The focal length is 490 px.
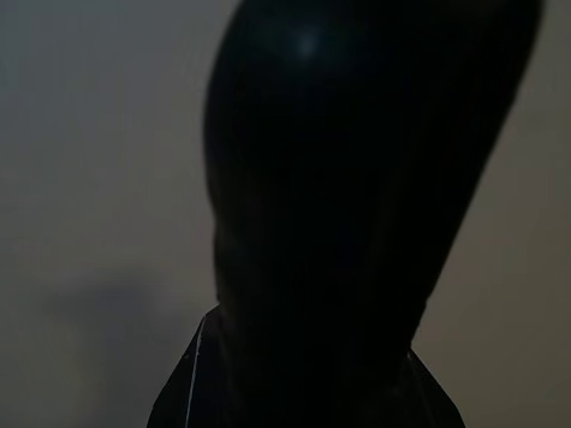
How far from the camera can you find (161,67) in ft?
0.861

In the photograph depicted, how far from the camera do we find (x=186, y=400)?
0.245 ft

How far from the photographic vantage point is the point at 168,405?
7.6 cm

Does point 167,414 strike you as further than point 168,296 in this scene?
No

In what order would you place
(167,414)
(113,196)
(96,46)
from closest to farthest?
(167,414), (96,46), (113,196)

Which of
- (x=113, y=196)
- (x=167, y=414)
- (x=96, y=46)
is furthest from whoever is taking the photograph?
(x=113, y=196)

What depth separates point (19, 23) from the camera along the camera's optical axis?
0.250 metres

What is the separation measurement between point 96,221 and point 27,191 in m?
0.050

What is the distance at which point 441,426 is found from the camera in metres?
0.078

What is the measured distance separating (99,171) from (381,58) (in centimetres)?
25.1

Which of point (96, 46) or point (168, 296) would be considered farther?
point (168, 296)

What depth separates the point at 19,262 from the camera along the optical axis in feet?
1.185

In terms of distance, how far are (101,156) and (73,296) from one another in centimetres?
14.3

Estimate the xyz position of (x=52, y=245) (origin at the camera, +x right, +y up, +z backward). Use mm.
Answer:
(-174, -24, -349)

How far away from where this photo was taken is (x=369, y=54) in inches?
3.81

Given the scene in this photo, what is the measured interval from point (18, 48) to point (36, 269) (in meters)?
0.179

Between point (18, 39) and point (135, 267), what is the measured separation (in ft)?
0.568

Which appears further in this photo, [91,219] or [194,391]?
[91,219]

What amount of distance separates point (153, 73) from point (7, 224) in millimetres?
171

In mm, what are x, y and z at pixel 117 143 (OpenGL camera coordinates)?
(-104, 43, -293)

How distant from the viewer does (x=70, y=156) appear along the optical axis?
0.301 meters

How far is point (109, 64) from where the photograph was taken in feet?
0.861

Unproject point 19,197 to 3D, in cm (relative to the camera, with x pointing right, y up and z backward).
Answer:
(-18.5, 1.1, -32.3)
